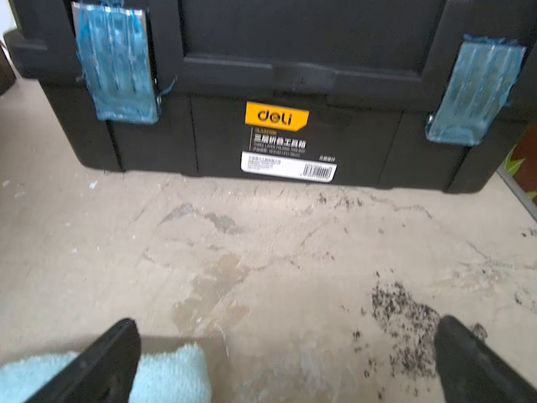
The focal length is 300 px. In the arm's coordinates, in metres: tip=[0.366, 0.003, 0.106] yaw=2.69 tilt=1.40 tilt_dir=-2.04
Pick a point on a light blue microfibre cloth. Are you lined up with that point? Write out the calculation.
Light blue microfibre cloth: pixel (172, 383)
Going straight down, the gripper lands: below the picture
Offset right in the picture ≈ -0.049 m
Offset up in the picture ≈ 0.012 m
Picture right, in the arm's axes = (cos(yaw), sin(yaw)) = (cos(2.69), sin(2.69)) = (-0.900, 0.436)
Picture up, in the arm's axes = (-sin(yaw), cos(yaw)) = (-0.436, -0.900)
Move = offset right · picture right + offset up · picture up = -0.049 · (-0.900, 0.436) + 0.012 · (-0.436, -0.900) = (0.039, -0.032) m
New position = tip + move = (0.366, 0.003) + (0.039, -0.032) = (0.405, -0.029) m
Length of the move = √(0.039² + (-0.032)²) = 0.050 m
Lined up (within 0.02 m)? 0.050 ≥ 0.02, so no
